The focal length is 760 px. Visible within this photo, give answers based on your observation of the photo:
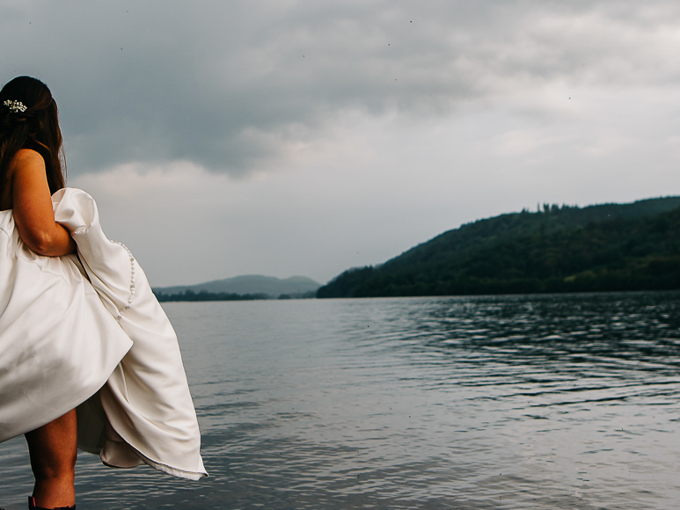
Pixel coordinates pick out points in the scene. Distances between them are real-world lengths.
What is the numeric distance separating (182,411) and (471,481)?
5.96 m

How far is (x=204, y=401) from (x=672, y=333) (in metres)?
30.8

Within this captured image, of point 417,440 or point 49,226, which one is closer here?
point 49,226

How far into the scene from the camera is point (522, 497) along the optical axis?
30.3 feet

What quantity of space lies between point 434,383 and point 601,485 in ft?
43.0

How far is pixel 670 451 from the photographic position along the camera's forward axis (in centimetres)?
1228

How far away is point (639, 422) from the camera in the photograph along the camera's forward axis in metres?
15.3

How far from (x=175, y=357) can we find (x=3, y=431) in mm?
1197

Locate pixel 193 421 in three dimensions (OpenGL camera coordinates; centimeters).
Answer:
(-102, -114, -523)

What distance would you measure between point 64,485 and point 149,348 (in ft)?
3.20

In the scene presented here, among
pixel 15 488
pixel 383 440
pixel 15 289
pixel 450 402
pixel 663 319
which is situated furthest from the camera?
pixel 663 319

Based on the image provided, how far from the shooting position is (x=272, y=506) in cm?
868

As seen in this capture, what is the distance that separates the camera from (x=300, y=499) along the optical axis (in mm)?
9028

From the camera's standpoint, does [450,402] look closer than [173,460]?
No

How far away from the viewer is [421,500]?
902 cm

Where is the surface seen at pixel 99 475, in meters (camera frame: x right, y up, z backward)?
(-3.40, -3.09, -10.67)

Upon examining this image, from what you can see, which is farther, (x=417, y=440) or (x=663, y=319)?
(x=663, y=319)

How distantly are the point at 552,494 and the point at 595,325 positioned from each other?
44.8 metres

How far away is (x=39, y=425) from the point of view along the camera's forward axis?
4.44 m

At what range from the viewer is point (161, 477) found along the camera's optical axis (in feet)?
33.6

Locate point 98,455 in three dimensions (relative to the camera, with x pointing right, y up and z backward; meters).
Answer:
(-1.64, -1.35, -5.12)

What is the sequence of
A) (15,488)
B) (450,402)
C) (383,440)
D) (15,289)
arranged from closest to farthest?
(15,289)
(15,488)
(383,440)
(450,402)

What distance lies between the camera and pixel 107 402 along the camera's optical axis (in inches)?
198
